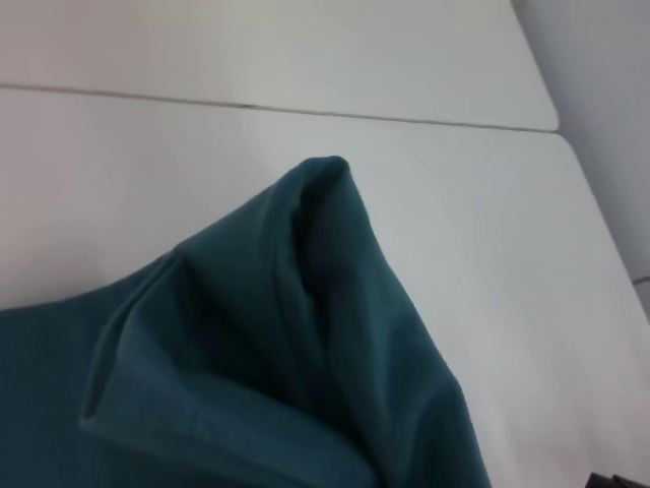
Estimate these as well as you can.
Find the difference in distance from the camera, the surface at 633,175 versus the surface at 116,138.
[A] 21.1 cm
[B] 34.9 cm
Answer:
B
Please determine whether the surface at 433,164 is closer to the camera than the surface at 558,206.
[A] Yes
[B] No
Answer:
A
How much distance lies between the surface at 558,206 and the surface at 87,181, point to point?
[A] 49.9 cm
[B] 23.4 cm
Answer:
A
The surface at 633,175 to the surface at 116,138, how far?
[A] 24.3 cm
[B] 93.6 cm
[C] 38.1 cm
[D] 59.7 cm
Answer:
D
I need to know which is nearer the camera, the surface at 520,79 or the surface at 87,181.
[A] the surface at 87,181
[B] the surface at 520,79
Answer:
A
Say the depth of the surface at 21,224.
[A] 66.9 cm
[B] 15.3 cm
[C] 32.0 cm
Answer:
C
